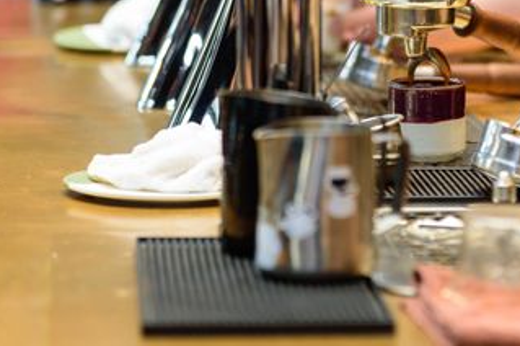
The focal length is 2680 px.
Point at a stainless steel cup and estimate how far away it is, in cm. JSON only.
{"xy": [315, 198], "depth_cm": 180.4}
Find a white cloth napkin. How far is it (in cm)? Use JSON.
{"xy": [167, 162], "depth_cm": 212.1}
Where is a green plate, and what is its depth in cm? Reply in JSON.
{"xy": [131, 195], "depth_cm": 210.6}
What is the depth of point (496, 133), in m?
2.182
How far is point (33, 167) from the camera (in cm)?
227.4
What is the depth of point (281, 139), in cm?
181.1
